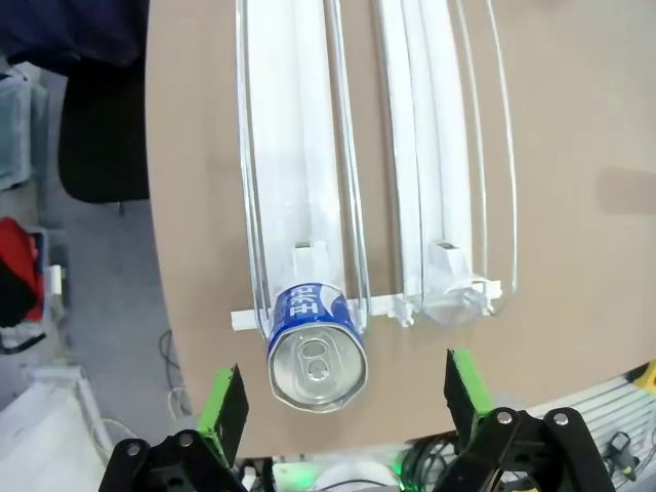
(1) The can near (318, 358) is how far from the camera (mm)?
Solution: ~180 mm
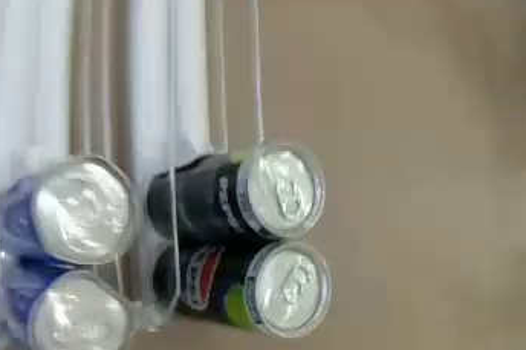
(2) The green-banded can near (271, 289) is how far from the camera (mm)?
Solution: ~304 mm
